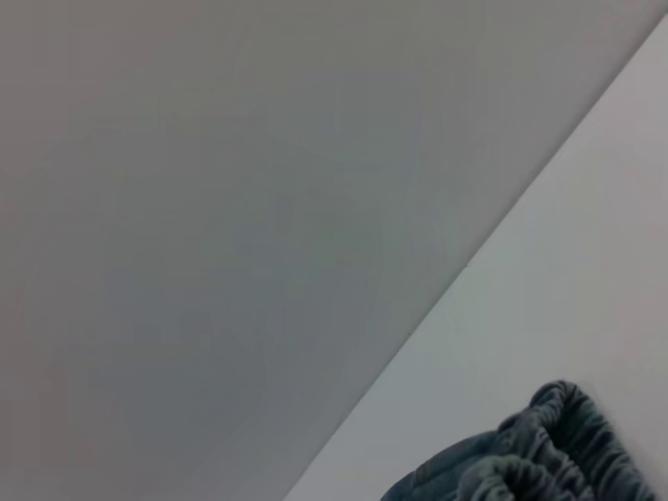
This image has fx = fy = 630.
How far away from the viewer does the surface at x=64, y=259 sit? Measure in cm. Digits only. 33.4
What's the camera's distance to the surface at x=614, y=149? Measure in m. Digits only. 0.307
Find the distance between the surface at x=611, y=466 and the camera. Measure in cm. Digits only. 21.7
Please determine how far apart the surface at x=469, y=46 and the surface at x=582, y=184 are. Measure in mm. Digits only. 92
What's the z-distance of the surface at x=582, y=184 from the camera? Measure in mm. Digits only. 314
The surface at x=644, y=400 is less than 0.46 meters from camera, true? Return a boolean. True
